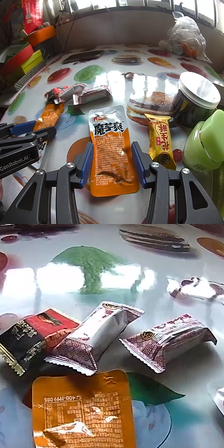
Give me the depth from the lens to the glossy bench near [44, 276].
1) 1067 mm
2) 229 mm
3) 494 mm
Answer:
2)
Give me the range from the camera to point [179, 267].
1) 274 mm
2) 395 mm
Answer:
1)
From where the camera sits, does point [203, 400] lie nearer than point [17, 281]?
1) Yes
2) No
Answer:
1)
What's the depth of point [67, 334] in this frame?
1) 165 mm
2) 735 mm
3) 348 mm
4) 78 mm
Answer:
1)
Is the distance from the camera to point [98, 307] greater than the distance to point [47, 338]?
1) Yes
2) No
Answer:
1)
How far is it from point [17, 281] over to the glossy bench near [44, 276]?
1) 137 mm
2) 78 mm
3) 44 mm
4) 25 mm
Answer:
4)
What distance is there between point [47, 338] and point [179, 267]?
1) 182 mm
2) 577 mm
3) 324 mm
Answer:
1)
